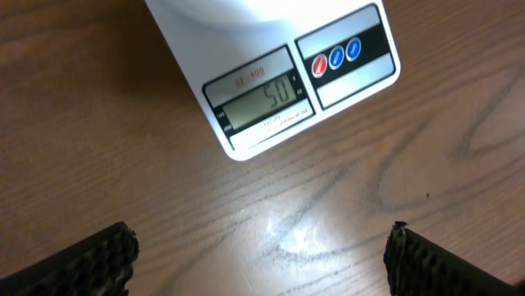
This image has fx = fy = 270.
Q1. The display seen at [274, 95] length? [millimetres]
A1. 51

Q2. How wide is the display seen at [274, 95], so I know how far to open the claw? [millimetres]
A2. 18

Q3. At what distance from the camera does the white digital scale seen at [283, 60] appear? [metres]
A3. 0.187

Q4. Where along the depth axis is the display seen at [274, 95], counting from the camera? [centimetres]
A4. 19.1

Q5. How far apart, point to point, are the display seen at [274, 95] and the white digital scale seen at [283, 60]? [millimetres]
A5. 25

